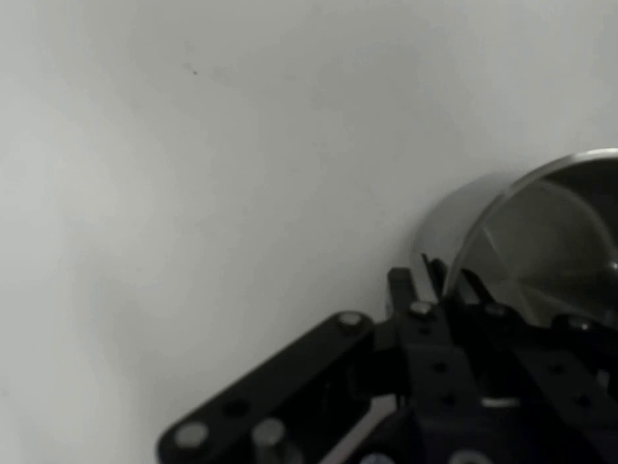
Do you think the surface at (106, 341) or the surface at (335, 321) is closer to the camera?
Closer: the surface at (335, 321)
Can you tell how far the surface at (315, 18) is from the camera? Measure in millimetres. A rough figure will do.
199 mm or so.
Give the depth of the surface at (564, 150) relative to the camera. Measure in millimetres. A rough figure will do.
Looks like 200 mm.
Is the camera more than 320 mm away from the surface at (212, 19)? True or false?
false
